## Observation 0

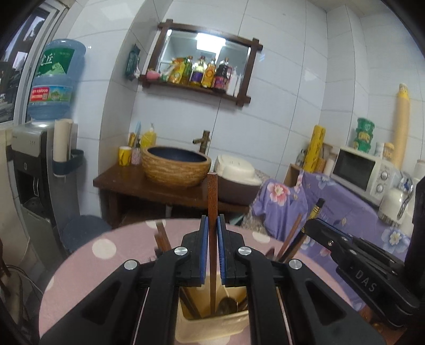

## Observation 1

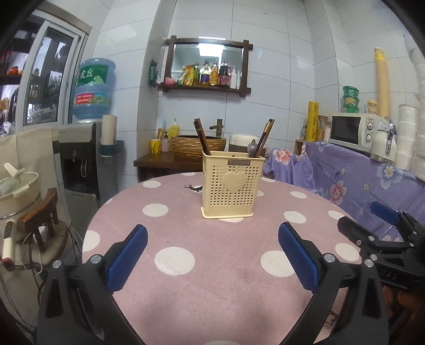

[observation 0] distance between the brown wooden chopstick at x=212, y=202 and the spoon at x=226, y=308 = 15.0 cm.
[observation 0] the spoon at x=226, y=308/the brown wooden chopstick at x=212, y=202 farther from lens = The spoon.
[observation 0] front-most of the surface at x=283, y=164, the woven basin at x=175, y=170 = The woven basin at x=175, y=170.
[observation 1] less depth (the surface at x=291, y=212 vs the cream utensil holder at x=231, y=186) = The cream utensil holder at x=231, y=186.
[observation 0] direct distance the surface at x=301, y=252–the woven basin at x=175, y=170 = 86.5 cm.
